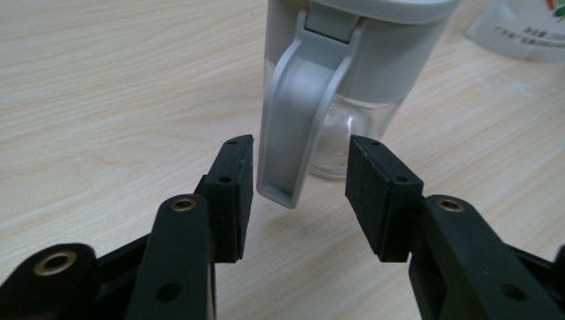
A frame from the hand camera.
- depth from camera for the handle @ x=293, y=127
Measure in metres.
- 0.11 m
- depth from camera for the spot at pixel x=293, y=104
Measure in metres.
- 0.11 m
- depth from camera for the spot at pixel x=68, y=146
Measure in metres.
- 0.18 m
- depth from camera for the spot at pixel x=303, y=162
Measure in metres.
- 0.12 m
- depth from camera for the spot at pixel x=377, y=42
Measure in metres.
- 0.10 m
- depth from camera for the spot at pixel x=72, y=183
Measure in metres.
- 0.17 m
